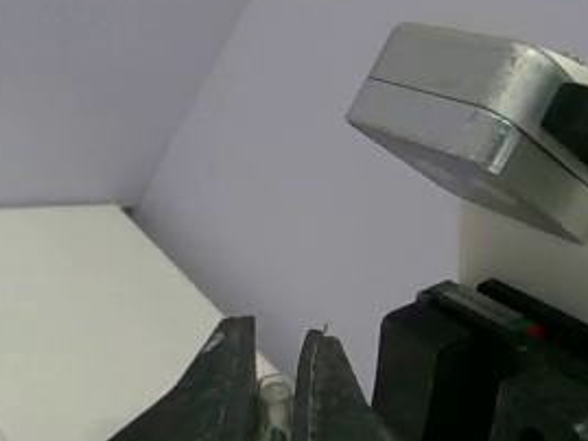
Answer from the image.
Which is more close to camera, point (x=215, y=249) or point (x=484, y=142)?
Point (x=484, y=142)

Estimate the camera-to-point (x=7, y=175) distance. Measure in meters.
0.856m

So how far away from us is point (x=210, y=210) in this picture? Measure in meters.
0.987m

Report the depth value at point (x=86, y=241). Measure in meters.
0.899m

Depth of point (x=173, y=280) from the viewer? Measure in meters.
0.927m

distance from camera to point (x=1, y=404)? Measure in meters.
0.646m

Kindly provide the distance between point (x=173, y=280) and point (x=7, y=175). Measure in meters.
0.201m

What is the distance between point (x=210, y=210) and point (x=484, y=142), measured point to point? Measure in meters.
0.850m

